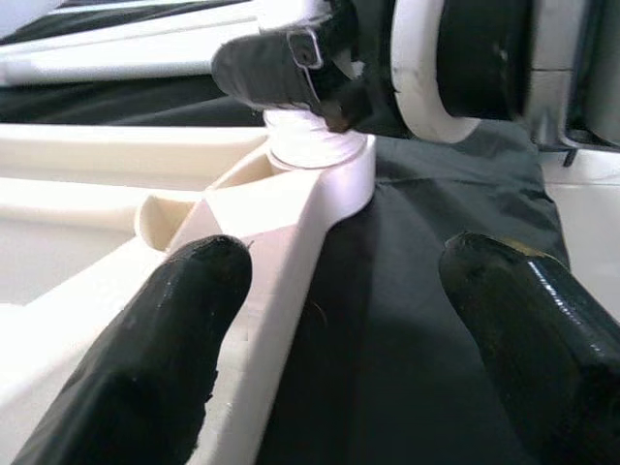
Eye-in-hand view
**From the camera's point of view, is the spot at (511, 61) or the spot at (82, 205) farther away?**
The spot at (82, 205) is more distant.

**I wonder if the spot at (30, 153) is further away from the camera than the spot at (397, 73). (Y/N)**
Y

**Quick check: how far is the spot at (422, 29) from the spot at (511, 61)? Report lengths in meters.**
It's about 0.022 m.

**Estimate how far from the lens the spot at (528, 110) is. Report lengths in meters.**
The spot at (528, 110) sits about 0.099 m away.

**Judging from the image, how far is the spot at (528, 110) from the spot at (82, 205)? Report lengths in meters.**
~0.197 m

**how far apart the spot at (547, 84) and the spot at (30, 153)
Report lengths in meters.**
About 0.274 m.

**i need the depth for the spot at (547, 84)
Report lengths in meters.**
Approximately 0.091 m.

